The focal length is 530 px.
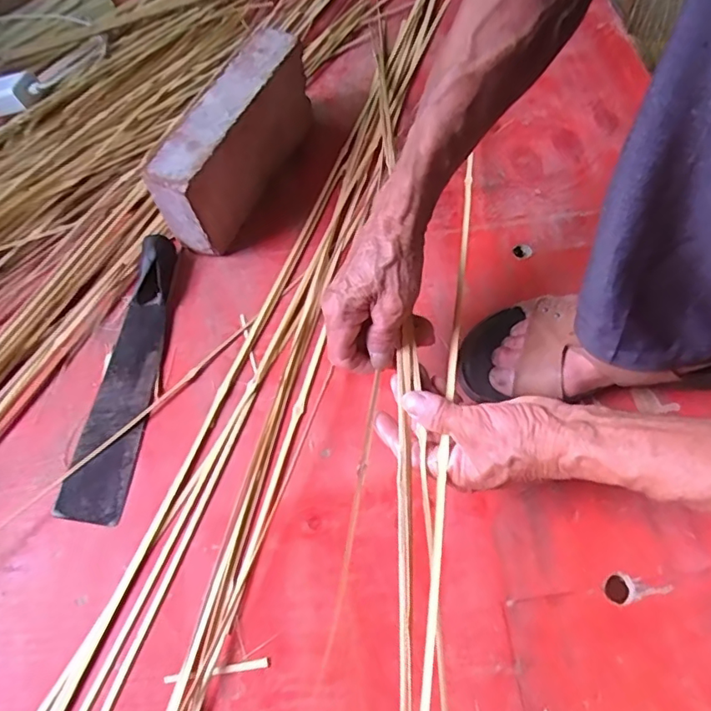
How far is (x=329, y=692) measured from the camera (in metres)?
0.405

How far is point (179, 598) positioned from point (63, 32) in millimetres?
750

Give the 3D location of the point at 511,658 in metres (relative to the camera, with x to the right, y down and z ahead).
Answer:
(0.120, 0.231, 0.407)

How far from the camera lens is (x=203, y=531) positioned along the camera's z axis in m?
0.457

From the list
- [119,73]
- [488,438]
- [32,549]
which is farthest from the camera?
[119,73]

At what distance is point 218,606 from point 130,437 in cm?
16.6

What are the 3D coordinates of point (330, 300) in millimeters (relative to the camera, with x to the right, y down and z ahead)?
(-18, -42, 396)

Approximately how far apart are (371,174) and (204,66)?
0.275 metres

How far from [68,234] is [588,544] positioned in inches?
23.62

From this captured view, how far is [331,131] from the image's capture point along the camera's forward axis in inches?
25.56

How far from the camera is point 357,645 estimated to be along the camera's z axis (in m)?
0.417

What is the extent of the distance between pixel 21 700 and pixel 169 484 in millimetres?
178

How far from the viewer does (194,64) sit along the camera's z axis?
67.9 centimetres

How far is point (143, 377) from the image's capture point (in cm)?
51.3

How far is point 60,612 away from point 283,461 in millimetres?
205

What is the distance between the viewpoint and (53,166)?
0.606 meters

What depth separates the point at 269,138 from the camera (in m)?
0.579

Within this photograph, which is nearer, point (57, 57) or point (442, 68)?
point (442, 68)

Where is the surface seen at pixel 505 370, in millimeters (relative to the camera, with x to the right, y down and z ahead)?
(136, 13, 477)

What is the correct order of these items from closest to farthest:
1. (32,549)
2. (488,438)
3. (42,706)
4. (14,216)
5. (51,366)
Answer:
(488,438) → (42,706) → (32,549) → (51,366) → (14,216)

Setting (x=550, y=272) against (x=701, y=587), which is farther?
(x=550, y=272)

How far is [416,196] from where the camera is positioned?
380mm
